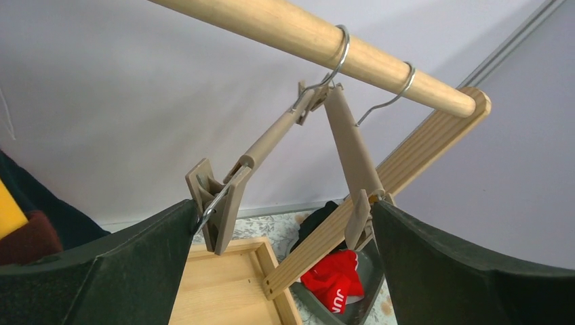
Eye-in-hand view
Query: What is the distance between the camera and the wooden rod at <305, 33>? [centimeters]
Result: roughly 17.9 cm
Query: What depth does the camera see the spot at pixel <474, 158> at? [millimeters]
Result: roughly 872 mm
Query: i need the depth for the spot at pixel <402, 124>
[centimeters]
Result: roughly 90.0 cm
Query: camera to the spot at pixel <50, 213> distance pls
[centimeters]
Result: roughly 37.4 cm
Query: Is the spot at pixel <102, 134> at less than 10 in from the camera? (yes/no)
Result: no
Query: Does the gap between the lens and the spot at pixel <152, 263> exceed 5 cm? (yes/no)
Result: yes
